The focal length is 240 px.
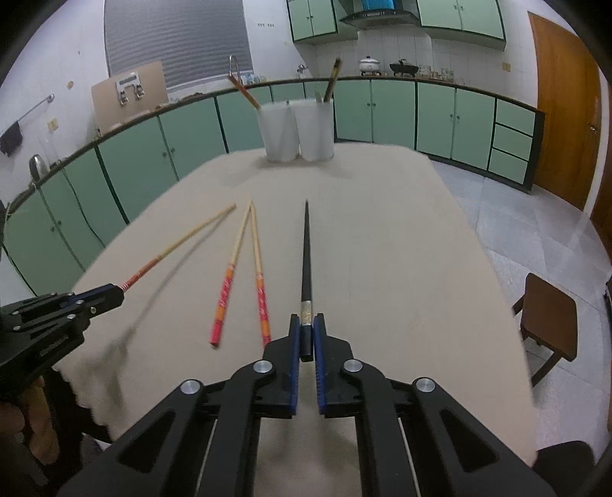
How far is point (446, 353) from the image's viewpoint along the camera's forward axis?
13.4cm

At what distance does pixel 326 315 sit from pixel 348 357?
0.085 metres

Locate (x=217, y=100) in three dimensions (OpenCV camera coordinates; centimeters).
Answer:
(-63.2, -113.8, 130.2)

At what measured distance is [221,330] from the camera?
172mm

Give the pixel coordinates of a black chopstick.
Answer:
(306, 252)

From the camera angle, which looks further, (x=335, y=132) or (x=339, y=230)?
(x=335, y=132)

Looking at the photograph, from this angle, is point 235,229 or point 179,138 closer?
point 235,229

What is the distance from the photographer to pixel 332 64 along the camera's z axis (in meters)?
2.252

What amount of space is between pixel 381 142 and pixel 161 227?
2387 mm

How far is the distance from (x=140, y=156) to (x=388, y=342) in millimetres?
1607

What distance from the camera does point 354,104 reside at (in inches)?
80.00

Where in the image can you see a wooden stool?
[550,325]

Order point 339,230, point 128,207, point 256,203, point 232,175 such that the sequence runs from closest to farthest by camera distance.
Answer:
point 339,230
point 256,203
point 232,175
point 128,207

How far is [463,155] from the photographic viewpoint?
5.341 feet

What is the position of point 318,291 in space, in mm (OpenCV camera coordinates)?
(10, 26, 193)

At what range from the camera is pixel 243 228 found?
27.7 cm

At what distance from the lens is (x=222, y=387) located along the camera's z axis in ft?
0.242

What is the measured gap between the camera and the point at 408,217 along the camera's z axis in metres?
0.262

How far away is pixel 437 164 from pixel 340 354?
2.251 metres
